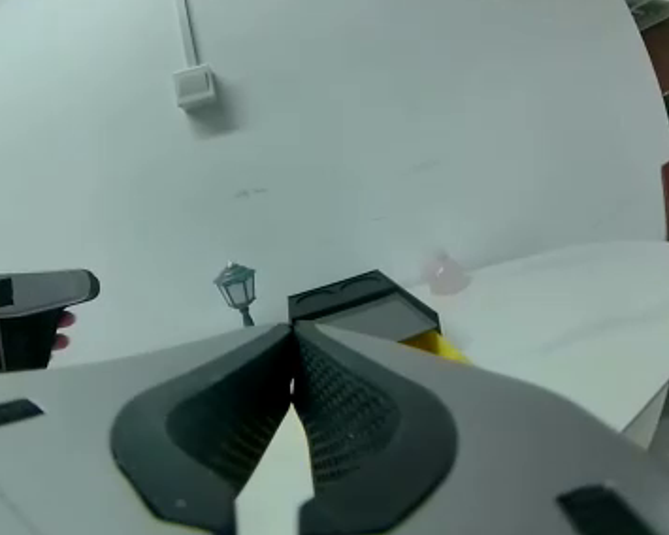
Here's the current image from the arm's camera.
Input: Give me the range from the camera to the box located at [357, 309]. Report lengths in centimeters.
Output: 52 centimeters
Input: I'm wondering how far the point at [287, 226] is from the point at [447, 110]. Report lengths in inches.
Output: 20 inches
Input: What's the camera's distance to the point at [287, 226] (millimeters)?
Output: 621 millimeters
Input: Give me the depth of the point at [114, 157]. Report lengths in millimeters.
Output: 516 millimeters
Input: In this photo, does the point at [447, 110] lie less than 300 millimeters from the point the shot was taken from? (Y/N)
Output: N
